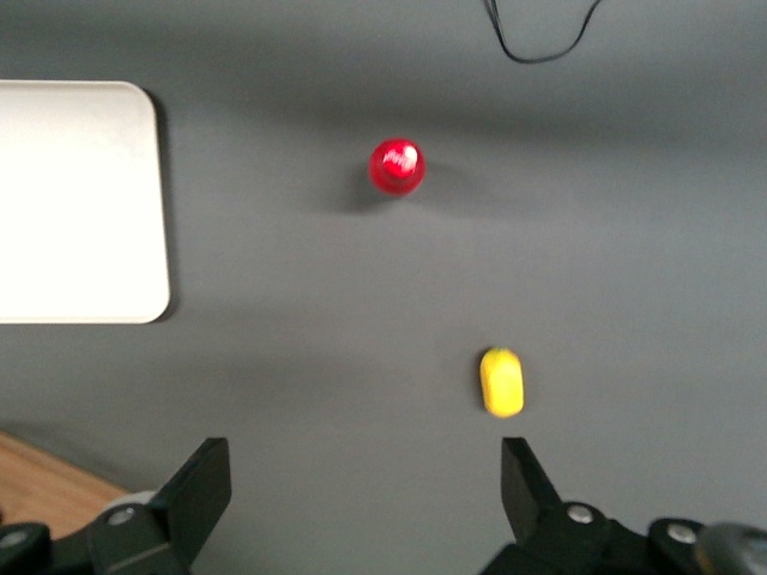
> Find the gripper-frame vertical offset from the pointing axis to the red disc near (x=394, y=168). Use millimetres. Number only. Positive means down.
-119
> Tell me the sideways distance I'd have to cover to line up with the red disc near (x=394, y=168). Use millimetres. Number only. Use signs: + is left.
-13
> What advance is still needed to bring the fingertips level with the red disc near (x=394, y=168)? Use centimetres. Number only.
22
